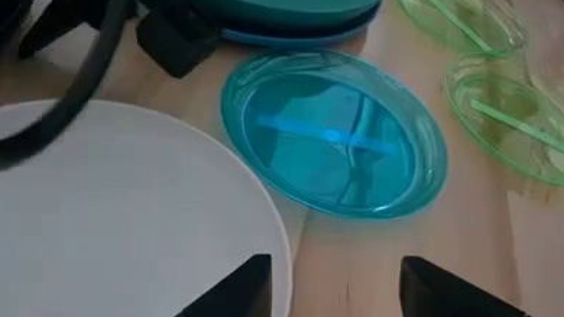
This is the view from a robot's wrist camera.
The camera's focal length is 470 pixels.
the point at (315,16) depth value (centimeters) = 35.6
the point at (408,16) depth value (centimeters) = 47.6
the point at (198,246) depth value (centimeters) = 23.2
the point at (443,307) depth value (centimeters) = 7.8
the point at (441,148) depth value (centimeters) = 34.3
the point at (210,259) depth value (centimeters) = 22.8
